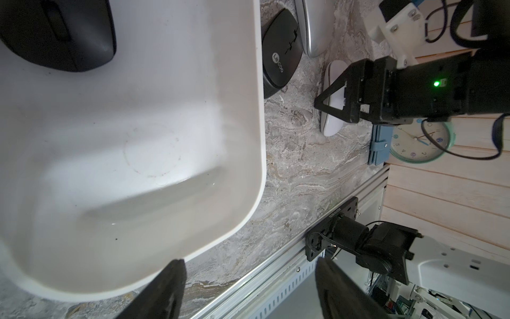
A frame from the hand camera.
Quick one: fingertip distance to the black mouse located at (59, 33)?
165 mm.
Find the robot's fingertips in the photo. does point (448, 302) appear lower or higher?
Lower.
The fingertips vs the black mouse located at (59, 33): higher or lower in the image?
Lower.
